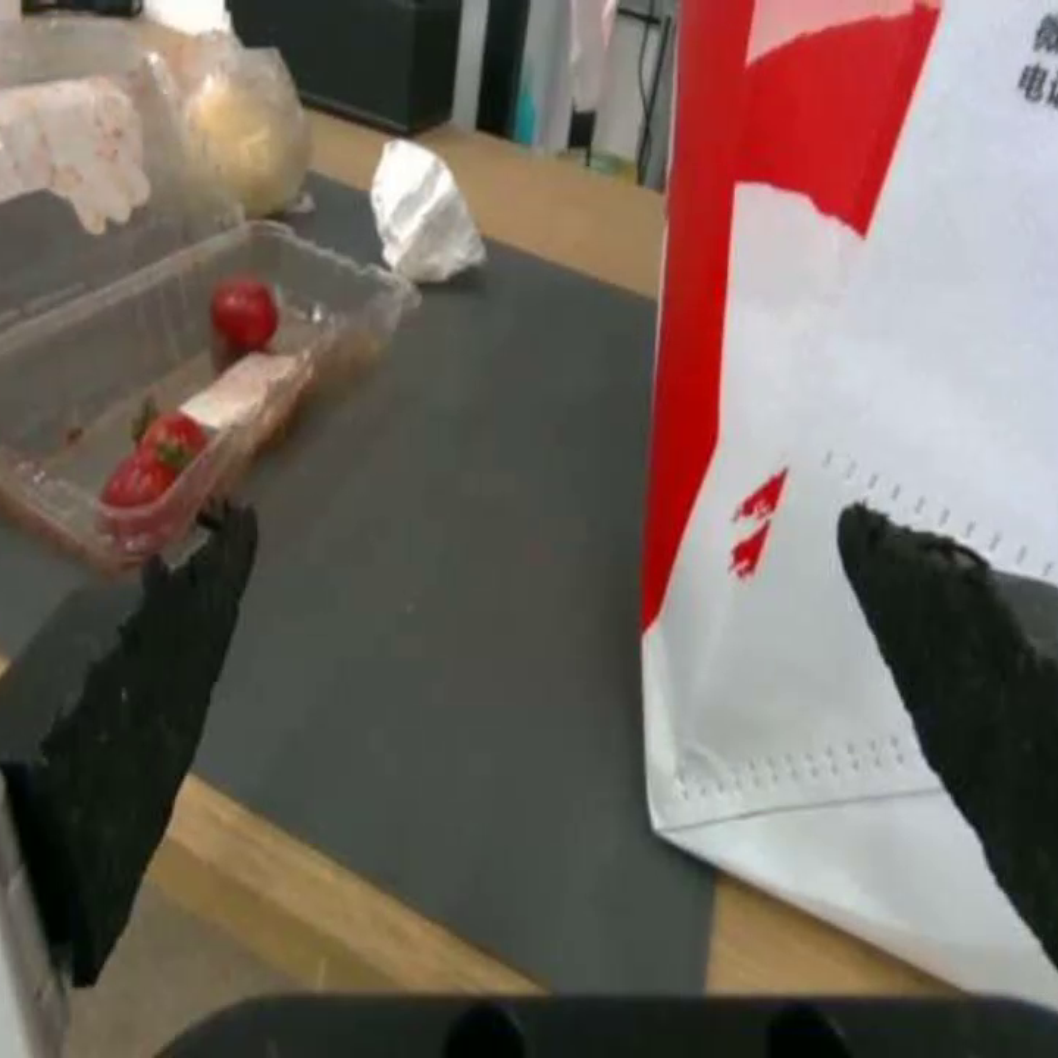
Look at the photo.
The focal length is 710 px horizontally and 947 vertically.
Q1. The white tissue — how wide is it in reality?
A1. That'd be about 51 mm.

